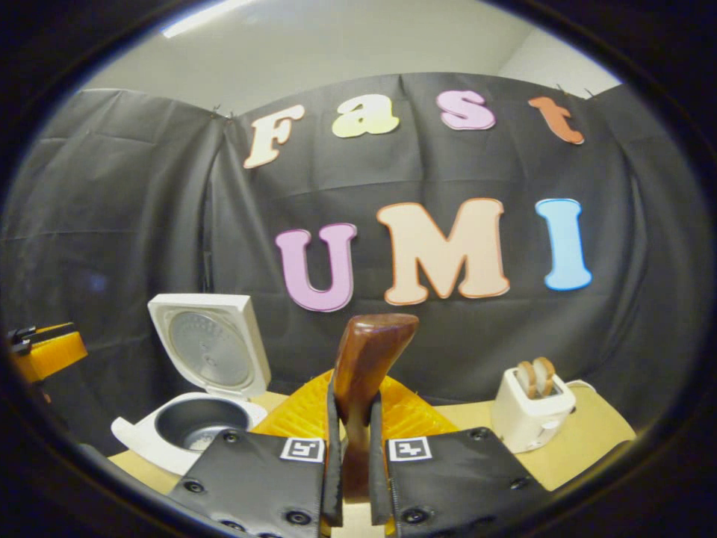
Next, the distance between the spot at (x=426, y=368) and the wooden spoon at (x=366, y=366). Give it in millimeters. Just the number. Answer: 688
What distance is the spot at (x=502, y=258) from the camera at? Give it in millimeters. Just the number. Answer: 615
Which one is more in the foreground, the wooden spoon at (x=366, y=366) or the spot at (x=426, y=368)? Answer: wooden spoon at (x=366, y=366)
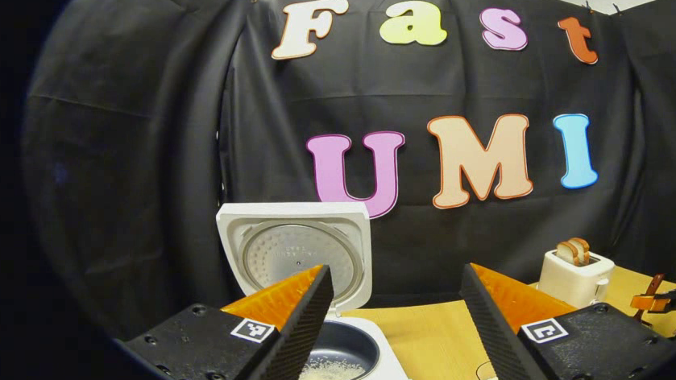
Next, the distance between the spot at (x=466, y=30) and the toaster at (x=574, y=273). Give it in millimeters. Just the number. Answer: 868
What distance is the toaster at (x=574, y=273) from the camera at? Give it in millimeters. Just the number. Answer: 356
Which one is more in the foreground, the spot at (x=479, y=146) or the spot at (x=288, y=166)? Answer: spot at (x=479, y=146)
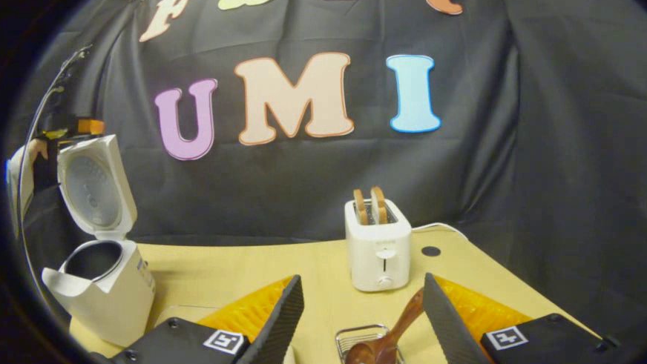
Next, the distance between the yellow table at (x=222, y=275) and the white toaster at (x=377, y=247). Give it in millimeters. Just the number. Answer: 420
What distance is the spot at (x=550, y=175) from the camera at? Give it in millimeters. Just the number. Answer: 558
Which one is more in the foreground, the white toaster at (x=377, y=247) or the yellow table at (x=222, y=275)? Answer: white toaster
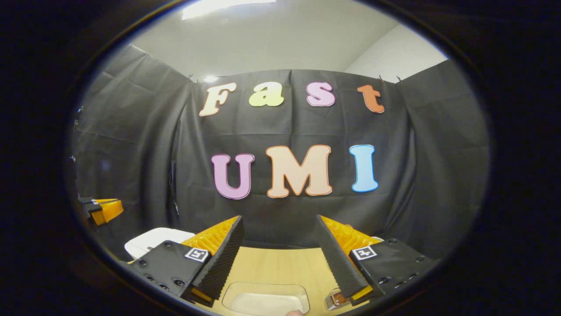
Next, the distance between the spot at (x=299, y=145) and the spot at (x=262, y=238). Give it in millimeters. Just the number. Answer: 676
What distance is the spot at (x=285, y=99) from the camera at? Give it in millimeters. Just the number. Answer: 885
